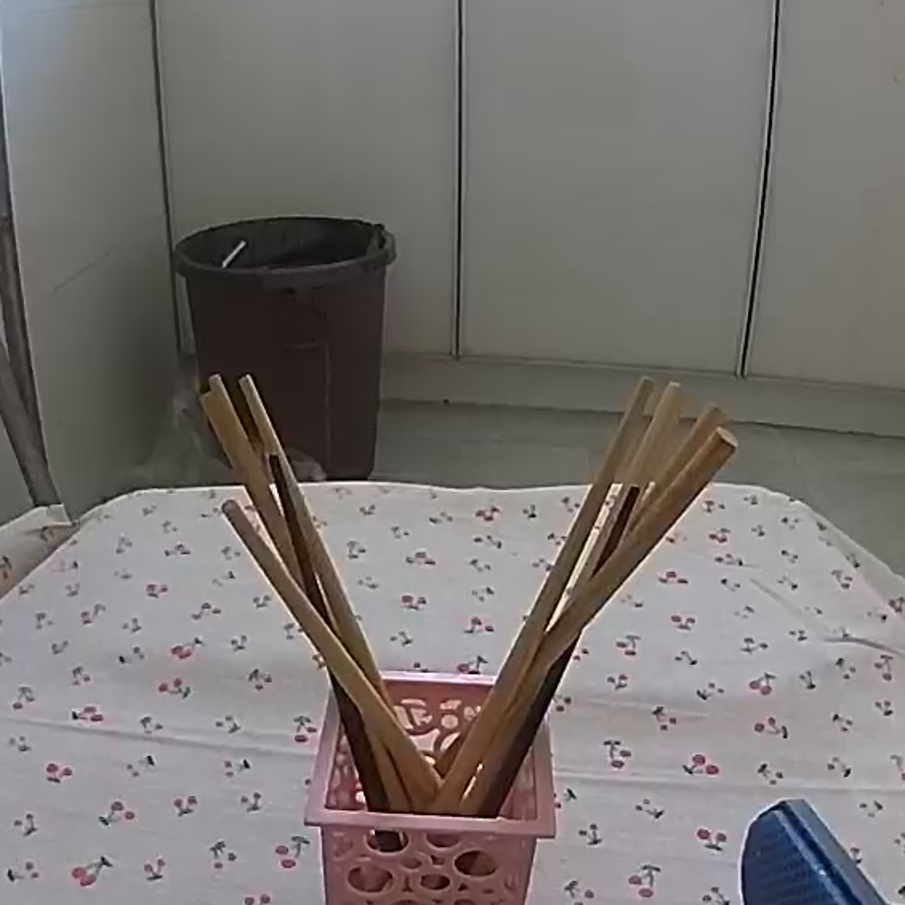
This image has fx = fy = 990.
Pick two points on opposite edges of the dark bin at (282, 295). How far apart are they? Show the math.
Real size: about 22.0 cm
Opposite edges: (192, 334), (380, 352)
Apparent size = sqrt((380 - 192)^2 + (352 - 334)^2) = 189 px
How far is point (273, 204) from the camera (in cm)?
127.4
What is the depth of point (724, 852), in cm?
39.7
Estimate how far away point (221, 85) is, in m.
1.193
